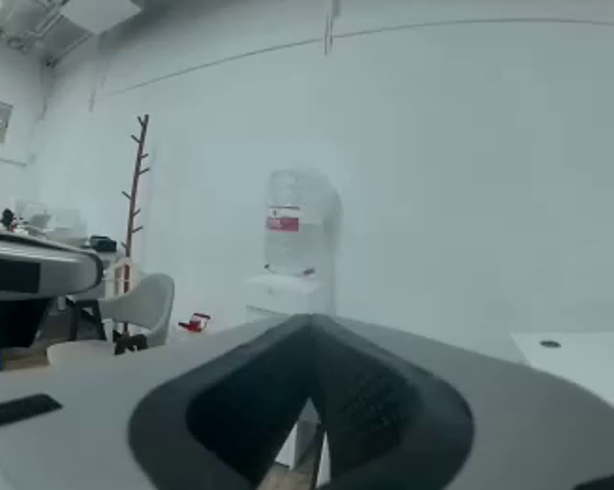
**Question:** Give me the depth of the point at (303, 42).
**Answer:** 133.4 centimeters

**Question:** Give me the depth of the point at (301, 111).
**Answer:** 135.7 centimeters

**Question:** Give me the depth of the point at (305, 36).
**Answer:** 132.6 centimeters

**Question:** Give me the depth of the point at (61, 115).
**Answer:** 248.8 centimeters

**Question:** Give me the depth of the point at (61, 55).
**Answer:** 251.1 centimeters

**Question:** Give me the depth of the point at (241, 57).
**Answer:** 149.2 centimeters

